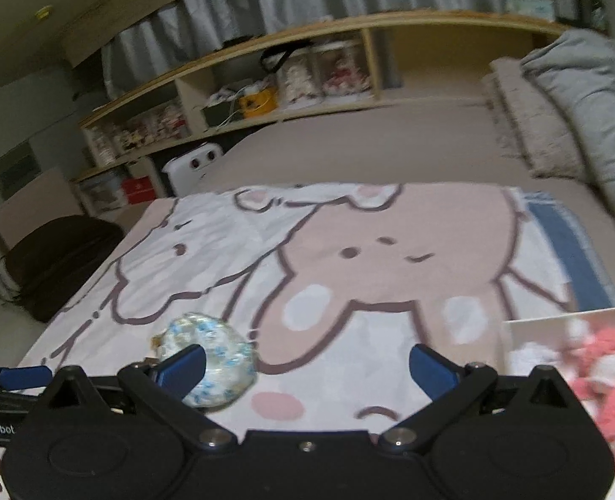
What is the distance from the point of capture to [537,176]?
0.489m

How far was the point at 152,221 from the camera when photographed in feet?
1.924

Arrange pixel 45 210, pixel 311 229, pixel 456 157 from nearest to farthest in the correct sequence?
pixel 311 229 → pixel 456 157 → pixel 45 210

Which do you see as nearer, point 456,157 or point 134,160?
point 456,157

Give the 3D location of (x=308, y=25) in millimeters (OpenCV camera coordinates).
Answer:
(2, -700, 798)

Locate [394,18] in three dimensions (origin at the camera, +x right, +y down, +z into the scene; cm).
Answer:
(24.7, -67.8, 70.7)

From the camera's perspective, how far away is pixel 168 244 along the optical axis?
501mm

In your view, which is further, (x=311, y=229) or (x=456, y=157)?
(x=456, y=157)

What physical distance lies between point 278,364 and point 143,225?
17.96 inches

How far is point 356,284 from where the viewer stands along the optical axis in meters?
0.346

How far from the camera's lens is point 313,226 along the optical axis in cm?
45.2

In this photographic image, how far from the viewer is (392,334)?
0.933 feet

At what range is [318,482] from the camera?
1.65 inches

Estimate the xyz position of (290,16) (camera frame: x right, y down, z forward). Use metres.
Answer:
(-0.072, -0.948, 1.015)

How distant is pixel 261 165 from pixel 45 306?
0.910 metres

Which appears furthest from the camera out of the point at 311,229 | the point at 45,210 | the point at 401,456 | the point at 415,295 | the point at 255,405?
the point at 45,210

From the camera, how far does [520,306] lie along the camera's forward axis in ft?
0.850

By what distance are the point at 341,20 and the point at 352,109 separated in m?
0.303

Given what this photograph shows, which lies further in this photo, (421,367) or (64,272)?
(64,272)

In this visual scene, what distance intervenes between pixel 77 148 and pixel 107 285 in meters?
1.979

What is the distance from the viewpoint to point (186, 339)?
10.77 inches

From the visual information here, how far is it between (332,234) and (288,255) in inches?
2.65

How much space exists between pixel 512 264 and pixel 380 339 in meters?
0.179
